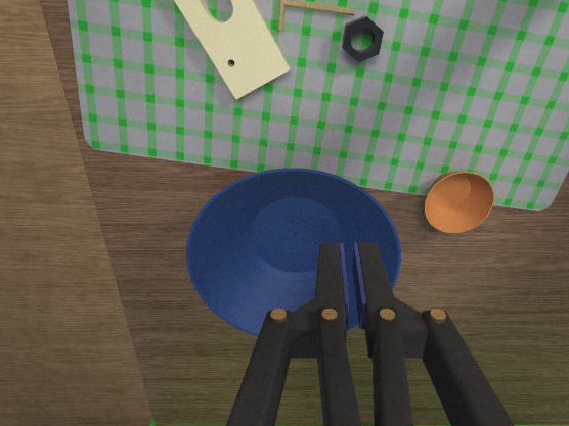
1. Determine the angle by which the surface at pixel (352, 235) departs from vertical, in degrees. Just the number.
48
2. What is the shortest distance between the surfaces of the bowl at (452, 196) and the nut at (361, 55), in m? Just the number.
0.158
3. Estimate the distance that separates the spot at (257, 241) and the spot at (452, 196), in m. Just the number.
0.266
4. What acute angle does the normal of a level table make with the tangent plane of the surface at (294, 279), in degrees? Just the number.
49
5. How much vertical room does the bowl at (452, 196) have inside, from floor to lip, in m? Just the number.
0.035
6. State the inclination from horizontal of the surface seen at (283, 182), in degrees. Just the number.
44
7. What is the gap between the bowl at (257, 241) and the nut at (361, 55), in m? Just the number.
0.120
